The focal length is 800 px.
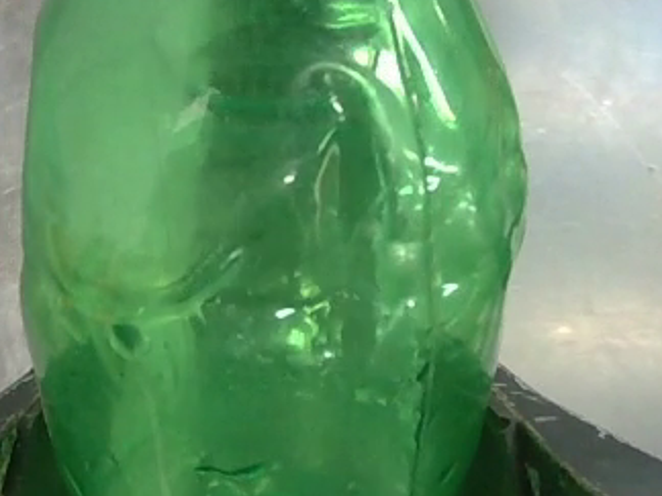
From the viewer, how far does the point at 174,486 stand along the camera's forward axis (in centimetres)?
8.5

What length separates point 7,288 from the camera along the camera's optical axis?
36.9 cm

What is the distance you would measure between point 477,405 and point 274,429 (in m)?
0.032

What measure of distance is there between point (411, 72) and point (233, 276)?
0.026 meters

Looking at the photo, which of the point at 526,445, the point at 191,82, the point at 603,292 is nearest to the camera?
the point at 191,82

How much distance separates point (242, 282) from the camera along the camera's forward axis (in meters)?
0.074

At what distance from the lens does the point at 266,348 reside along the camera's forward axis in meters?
0.077

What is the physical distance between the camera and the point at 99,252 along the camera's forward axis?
0.076 meters

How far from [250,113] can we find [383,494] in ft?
0.151

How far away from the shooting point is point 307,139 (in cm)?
7.3

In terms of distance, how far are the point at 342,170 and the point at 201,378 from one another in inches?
0.97

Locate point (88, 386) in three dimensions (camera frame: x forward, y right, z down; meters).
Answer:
(0.083, -0.025, 0.015)

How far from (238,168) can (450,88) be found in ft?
0.078

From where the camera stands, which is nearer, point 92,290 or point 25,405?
point 92,290

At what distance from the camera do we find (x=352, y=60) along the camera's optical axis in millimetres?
75

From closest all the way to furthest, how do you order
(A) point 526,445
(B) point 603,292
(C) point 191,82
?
(C) point 191,82 < (A) point 526,445 < (B) point 603,292

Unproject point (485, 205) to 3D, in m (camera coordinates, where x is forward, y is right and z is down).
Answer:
(0.086, 0.016, -0.005)

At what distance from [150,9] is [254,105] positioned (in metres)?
0.013

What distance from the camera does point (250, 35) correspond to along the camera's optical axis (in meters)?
0.072

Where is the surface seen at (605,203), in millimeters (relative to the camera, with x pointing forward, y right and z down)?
(511, 171, -28)

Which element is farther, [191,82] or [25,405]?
[25,405]

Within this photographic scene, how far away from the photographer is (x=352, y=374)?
0.267 ft
